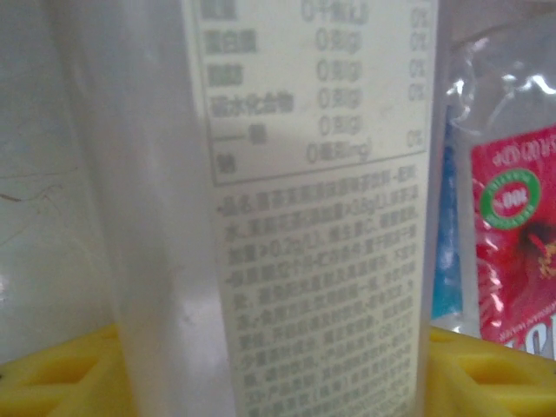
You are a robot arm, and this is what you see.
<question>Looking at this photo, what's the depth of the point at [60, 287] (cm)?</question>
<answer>8.6</answer>
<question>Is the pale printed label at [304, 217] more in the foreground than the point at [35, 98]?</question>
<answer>yes</answer>
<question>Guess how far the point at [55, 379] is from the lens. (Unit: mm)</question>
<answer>66</answer>
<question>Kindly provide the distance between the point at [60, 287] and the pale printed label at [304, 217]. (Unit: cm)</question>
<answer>7.3</answer>
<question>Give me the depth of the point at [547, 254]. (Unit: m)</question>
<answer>0.077</answer>
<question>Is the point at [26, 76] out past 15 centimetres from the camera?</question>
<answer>no</answer>
